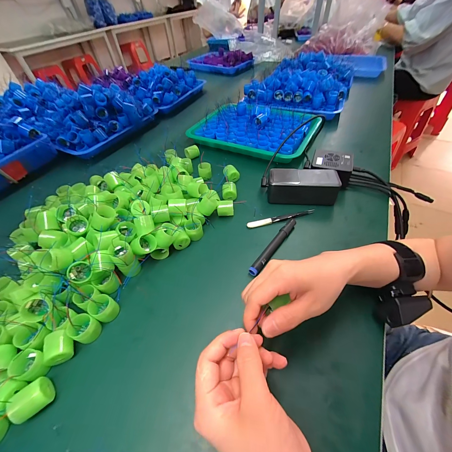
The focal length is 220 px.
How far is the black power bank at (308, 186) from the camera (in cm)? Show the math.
Edge pixels: (267, 185), (340, 188)
Physical size ≈ 14.3 cm
Apparent size = √((340 - 267)² + (188 - 185)²) = 73 px
Depth = focal length · physical size / apparent size = 220 · 14.3 / 73 = 43.1 cm
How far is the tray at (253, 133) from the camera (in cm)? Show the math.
Edge pixels: (197, 122), (310, 141)
Physical size ≈ 32.3 cm
Apparent size = √((310 - 197)² + (141 - 122)²) = 115 px
Depth = focal length · physical size / apparent size = 220 · 32.3 / 115 = 61.8 cm
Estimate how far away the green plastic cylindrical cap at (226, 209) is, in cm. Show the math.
Edge pixels: (216, 209), (233, 209)
Physical size ≈ 3.2 cm
Apparent size = 233 - 216 = 17 px
Depth = focal length · physical size / apparent size = 220 · 3.2 / 17 = 41.4 cm
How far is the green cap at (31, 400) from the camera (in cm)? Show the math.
Edge pixels: (7, 417), (52, 383)
Physical size ≈ 6.1 cm
Apparent size = √((52 - 7)² + (417 - 383)²) = 56 px
Depth = focal length · physical size / apparent size = 220 · 6.1 / 56 = 24.0 cm
